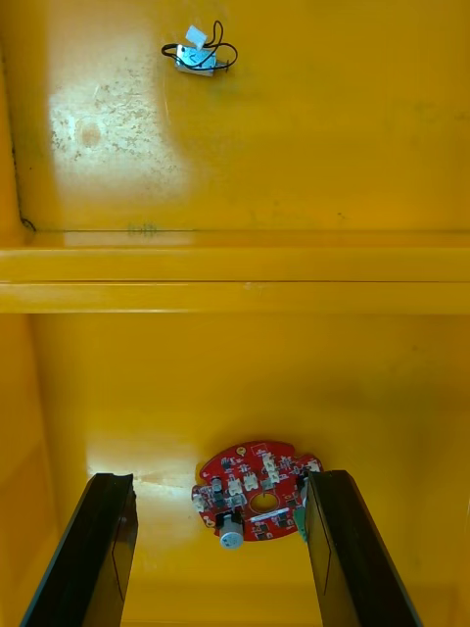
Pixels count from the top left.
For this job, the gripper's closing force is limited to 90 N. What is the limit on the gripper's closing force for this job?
The closing force is limited to 90 N.
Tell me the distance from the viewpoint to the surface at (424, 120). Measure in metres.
0.214m
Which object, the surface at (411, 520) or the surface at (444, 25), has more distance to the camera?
the surface at (411, 520)
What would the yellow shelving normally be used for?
It is normally used for storing or holding things.
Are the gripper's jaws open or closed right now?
They are open.
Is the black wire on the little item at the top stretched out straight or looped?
The black wire is looped around the small item.
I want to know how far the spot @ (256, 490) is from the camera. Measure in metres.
0.257m
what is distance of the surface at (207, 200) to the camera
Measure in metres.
0.228m
